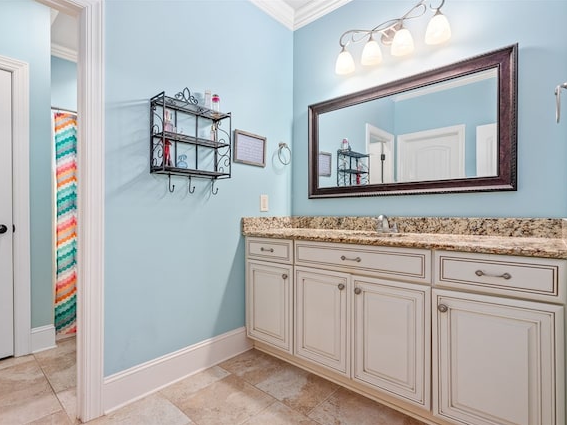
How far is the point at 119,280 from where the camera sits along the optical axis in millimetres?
1583

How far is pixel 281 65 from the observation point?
248 centimetres

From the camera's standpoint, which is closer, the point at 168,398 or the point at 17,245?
the point at 168,398

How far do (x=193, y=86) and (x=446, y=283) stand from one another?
179 cm

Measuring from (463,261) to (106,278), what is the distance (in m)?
1.66

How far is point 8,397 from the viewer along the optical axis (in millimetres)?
1630

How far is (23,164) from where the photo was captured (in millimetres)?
2145

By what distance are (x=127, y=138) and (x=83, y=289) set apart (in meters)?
0.79

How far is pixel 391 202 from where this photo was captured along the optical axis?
1997mm

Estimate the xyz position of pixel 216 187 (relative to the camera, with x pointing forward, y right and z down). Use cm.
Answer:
(202, -44, -17)

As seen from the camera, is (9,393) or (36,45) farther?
(36,45)

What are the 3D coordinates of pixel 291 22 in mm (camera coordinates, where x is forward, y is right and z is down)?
(2542, 70, -1605)

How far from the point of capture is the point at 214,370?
1.91 m

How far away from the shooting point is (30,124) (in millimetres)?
2202

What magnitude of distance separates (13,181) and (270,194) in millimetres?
1772

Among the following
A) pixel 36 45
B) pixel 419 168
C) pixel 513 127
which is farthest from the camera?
pixel 36 45

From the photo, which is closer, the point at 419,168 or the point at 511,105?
the point at 511,105

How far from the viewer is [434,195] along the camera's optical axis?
5.95 feet

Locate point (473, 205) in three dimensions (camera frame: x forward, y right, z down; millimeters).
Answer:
(1671, 1073, -40)

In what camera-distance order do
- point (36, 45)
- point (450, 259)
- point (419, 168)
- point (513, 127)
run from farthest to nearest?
point (36, 45) → point (419, 168) → point (513, 127) → point (450, 259)

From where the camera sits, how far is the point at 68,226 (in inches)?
101

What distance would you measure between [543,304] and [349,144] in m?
1.51

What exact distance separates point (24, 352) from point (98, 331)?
45.5 inches
